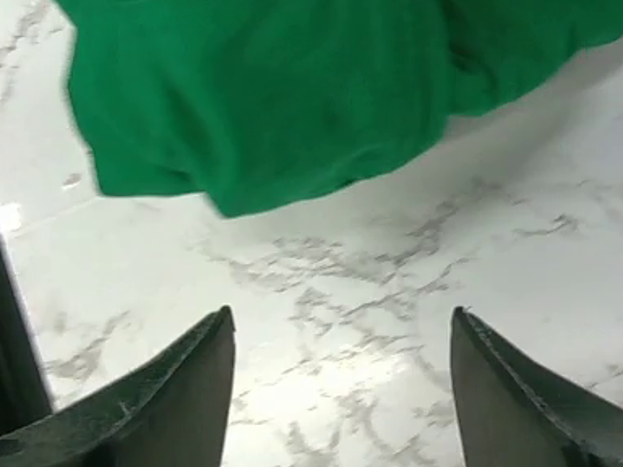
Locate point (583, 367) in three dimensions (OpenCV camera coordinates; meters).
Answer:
(0.110, 0.054, 0.250)

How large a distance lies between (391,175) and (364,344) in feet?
0.240

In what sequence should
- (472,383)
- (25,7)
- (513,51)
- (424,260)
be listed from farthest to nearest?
(25,7)
(424,260)
(513,51)
(472,383)

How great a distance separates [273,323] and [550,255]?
122mm

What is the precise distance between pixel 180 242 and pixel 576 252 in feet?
0.564

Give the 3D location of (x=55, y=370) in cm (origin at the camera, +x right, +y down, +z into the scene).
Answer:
(-12.2, 6.6, 31.0)

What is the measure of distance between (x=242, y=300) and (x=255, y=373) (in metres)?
0.033

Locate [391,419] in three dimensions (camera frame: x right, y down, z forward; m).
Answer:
(0.035, 0.080, 0.269)

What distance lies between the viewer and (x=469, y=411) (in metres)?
0.127

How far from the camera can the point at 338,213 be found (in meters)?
0.275

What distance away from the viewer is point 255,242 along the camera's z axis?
11.19 inches

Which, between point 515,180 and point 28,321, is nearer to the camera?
point 515,180

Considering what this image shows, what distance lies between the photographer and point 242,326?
28.6 centimetres

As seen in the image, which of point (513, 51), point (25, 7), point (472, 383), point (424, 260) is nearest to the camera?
point (472, 383)

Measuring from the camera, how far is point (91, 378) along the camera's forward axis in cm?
30.5

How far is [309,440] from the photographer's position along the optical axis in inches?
10.96

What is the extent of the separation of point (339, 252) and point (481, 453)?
163 mm

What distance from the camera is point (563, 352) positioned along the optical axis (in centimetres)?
25.1

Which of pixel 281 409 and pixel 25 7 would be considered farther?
pixel 25 7

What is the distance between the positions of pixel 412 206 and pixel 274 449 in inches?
4.88

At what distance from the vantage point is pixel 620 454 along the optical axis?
0.069m

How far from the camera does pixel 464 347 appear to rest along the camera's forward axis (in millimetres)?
134

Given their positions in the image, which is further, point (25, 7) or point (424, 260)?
point (25, 7)
